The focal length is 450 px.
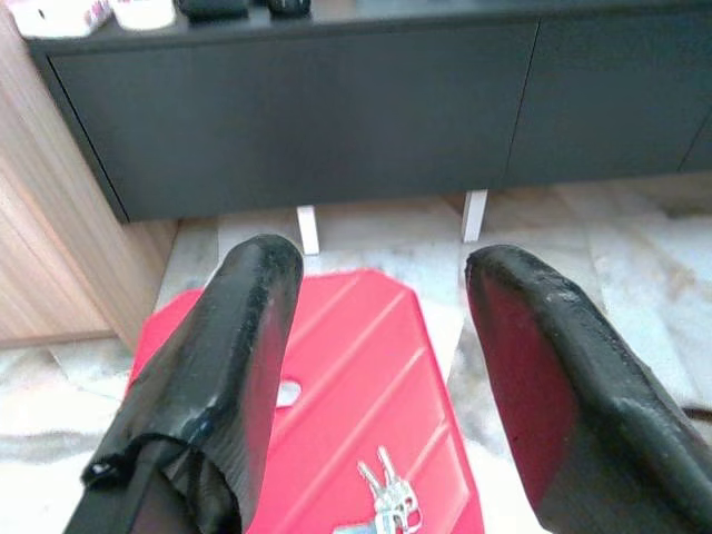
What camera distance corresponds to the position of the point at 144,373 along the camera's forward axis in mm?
61

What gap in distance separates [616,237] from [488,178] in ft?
1.430

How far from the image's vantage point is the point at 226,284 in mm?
73

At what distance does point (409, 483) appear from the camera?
0.288 m

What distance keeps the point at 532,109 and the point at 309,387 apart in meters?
0.661

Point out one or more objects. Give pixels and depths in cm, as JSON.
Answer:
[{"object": "keys", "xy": [384, 502], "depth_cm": 27.9}]

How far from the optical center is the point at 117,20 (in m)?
0.681

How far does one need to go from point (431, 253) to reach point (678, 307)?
1.711ft

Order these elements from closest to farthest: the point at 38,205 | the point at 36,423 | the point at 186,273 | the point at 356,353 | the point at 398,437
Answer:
the point at 398,437
the point at 356,353
the point at 38,205
the point at 36,423
the point at 186,273

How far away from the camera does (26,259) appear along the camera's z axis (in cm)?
69.9

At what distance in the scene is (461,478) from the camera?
291 mm

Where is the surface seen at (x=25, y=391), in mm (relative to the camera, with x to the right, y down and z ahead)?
(-626, 252, 851)

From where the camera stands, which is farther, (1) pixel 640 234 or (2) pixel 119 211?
(1) pixel 640 234

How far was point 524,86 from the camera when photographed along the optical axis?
29.44 inches

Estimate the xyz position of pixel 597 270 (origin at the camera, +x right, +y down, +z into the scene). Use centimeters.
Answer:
(54.7, 2.6, 100.0)

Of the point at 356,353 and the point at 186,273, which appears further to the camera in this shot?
the point at 186,273

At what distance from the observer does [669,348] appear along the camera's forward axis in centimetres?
85.1
